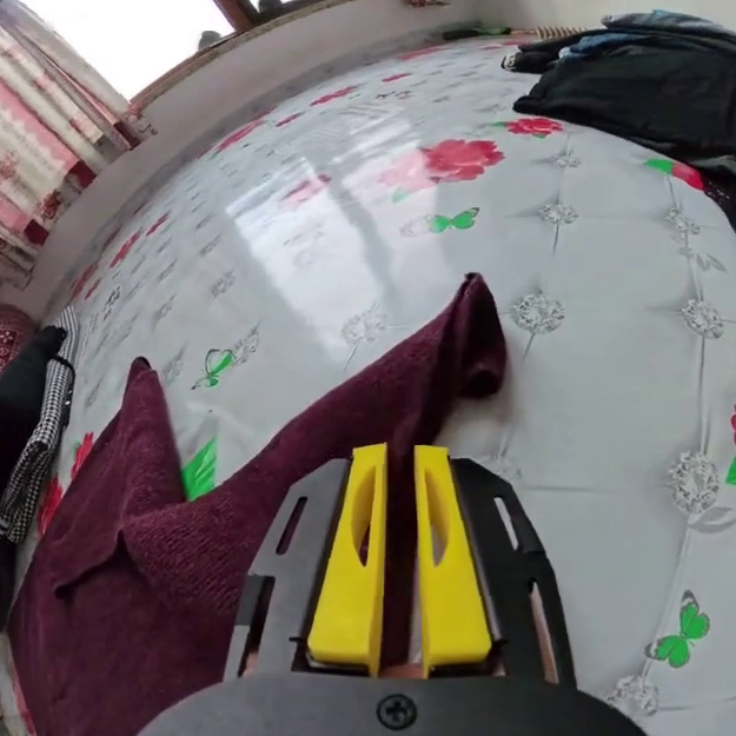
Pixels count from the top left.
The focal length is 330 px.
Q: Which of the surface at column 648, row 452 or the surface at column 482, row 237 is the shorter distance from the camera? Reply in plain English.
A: Looks like the surface at column 648, row 452.
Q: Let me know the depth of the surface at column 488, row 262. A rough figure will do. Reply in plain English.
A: I'd say 25 centimetres.
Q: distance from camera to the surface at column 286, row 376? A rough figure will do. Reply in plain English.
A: The surface at column 286, row 376 sits about 26 centimetres away.
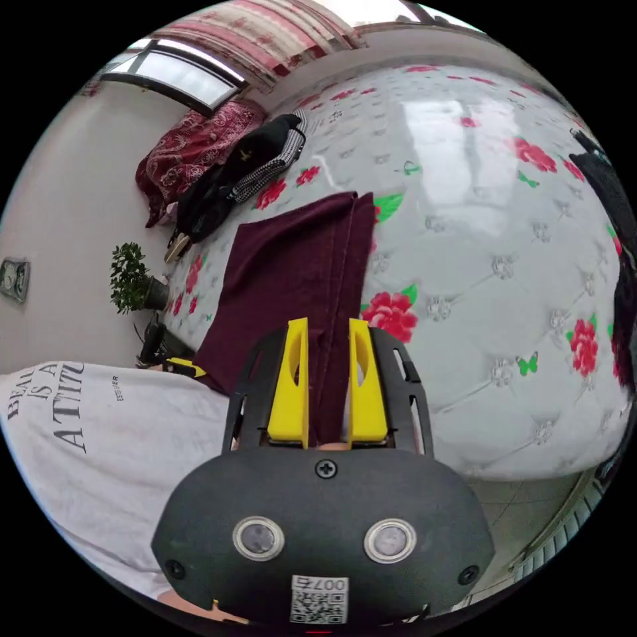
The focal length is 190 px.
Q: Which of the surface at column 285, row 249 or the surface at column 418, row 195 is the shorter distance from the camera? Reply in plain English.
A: Looks like the surface at column 418, row 195.
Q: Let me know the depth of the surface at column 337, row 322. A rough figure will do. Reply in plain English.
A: I'd say 29 centimetres.
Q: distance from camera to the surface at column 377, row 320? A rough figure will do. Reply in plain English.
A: The surface at column 377, row 320 sits about 27 centimetres away.
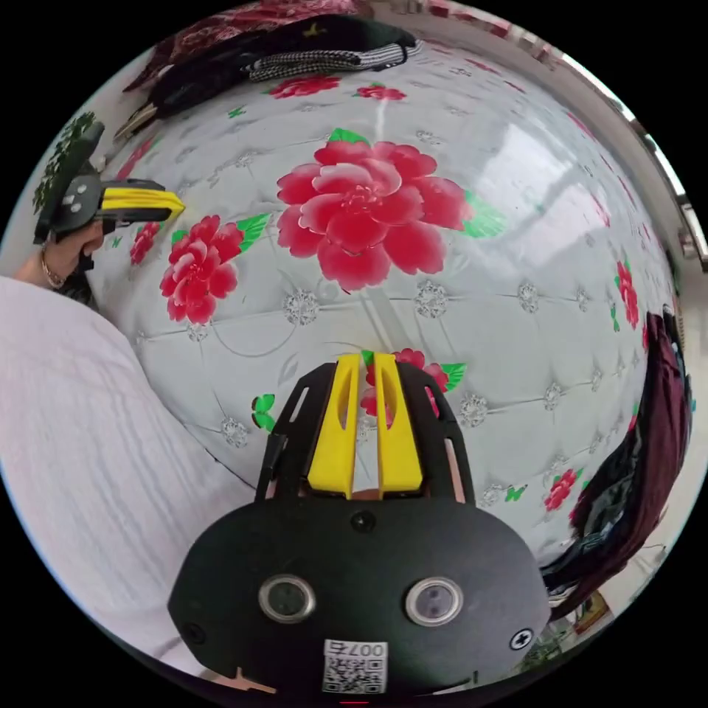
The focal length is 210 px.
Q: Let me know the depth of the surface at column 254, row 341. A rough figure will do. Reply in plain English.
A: I'd say 19 centimetres.
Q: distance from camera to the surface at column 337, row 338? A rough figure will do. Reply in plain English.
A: The surface at column 337, row 338 sits about 19 centimetres away.
